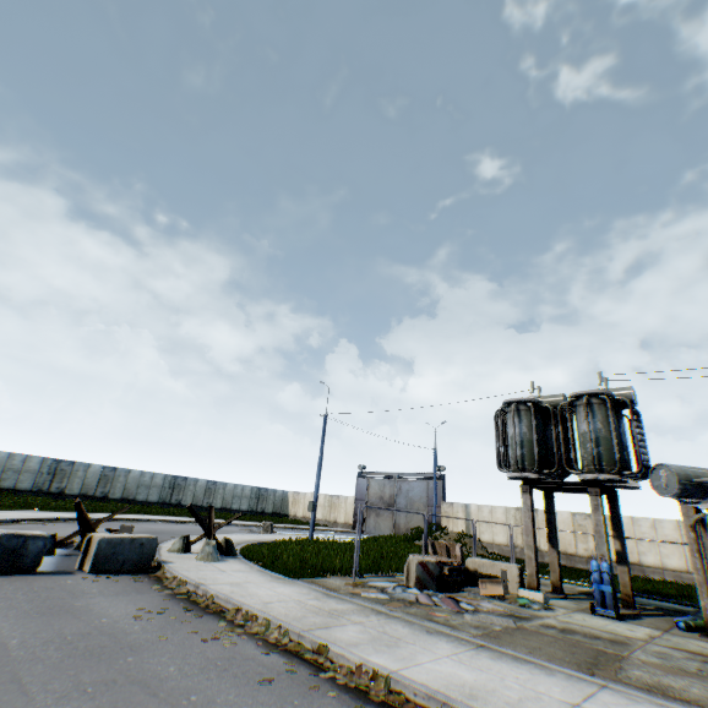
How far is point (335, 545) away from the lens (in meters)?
19.9

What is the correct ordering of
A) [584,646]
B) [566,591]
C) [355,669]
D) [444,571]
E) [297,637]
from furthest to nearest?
[566,591] > [444,571] > [584,646] > [297,637] > [355,669]

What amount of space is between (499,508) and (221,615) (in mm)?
30693

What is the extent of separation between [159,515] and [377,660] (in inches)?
1228

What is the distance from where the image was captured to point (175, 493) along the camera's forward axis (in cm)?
4183

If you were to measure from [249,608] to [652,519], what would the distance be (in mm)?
29462

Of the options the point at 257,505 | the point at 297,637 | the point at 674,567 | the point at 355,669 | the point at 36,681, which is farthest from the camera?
the point at 257,505

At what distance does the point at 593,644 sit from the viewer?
8324mm

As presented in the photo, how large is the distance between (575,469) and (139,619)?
14213 mm

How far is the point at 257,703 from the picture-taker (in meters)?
4.65

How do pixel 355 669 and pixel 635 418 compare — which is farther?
pixel 635 418

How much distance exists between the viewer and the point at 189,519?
29610 millimetres

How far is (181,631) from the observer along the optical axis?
262 inches

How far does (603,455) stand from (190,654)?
12761 millimetres

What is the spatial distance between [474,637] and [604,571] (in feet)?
21.0

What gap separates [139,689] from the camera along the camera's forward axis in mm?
4615

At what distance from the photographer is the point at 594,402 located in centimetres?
1370

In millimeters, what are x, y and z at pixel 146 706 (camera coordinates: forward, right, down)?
(4282, -2267, 3830)

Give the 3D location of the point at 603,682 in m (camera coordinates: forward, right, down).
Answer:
(6.20, 3.74, 4.97)

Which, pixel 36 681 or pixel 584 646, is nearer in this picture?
pixel 36 681

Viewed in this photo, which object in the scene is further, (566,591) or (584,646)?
(566,591)

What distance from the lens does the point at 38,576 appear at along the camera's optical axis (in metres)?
9.01

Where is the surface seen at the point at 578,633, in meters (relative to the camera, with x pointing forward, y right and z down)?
(9.10, 4.98, 6.24)
